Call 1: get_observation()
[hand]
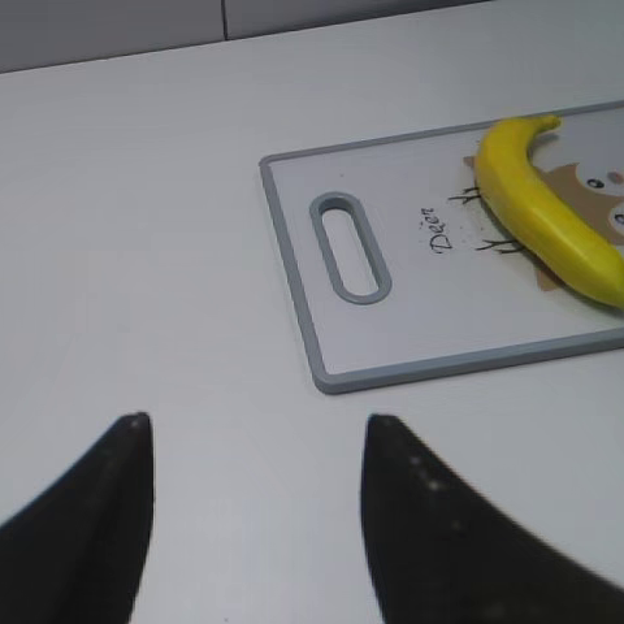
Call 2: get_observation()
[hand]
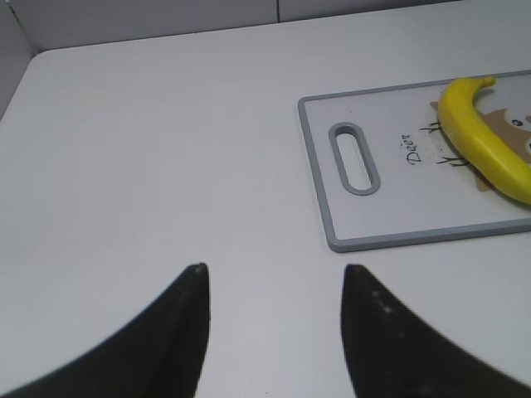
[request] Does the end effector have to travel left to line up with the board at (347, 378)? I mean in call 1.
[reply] No
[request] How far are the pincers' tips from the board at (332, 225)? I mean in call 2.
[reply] roughly 28.1 centimetres
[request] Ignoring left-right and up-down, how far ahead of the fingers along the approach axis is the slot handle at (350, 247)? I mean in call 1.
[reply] Roughly 34.3 centimetres.
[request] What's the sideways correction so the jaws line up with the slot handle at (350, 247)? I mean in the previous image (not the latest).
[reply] Should be 7.2 centimetres right.
